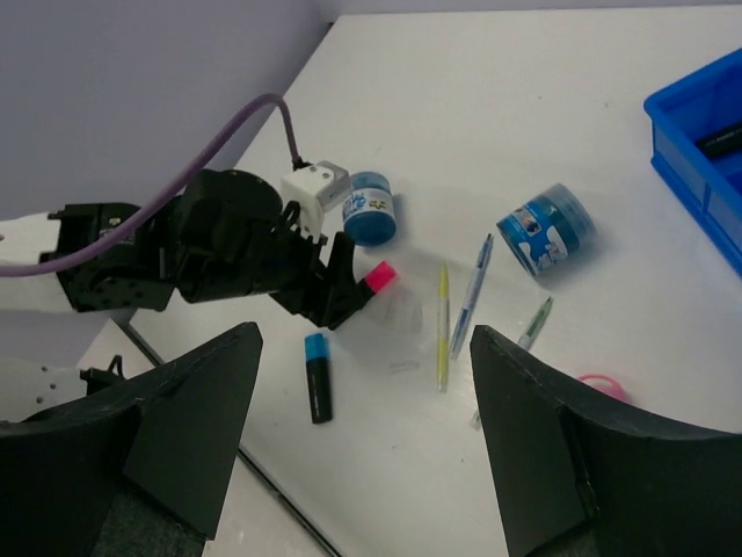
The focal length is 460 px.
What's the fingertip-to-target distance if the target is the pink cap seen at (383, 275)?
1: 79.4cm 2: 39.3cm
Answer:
2: 39.3cm
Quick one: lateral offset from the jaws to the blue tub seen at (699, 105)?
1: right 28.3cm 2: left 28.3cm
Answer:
1: right 28.3cm
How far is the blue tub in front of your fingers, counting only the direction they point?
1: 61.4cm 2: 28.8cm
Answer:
2: 28.8cm
